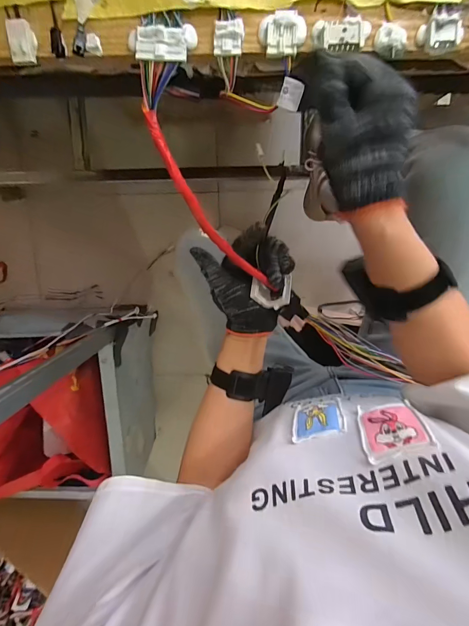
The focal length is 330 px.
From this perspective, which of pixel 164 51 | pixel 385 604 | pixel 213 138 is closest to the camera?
pixel 385 604

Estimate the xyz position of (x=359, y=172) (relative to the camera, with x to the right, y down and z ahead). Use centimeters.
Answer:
(9.2, -10.4, 24.2)

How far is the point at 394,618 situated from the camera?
6.28 inches

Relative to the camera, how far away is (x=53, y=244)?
44.05 inches

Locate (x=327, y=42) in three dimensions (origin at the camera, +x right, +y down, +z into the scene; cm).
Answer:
(7.1, -20.5, 24.6)

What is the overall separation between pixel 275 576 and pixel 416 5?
15.98 inches

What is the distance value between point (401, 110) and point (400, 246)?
0.099 meters

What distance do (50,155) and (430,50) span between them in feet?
3.749

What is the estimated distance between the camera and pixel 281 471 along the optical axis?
10.34 inches

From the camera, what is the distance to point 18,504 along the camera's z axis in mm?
1111

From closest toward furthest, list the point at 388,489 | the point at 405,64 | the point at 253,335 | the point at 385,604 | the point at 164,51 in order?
the point at 385,604 → the point at 388,489 → the point at 164,51 → the point at 405,64 → the point at 253,335

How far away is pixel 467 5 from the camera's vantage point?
24.5cm

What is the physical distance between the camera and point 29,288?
3.724 ft

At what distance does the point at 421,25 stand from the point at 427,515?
0.346 m

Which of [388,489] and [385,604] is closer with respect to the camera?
[385,604]

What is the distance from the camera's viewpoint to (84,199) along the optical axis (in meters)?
1.098

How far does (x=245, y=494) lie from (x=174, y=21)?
0.367 metres

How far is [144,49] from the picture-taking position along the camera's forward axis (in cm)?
25.1

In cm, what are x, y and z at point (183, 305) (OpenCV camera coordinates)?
(-17.7, -2.6, 115.7)

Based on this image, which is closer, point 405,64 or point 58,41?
point 58,41

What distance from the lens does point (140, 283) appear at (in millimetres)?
1077

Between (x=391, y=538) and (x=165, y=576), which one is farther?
(x=165, y=576)

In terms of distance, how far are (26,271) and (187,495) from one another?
106.1cm
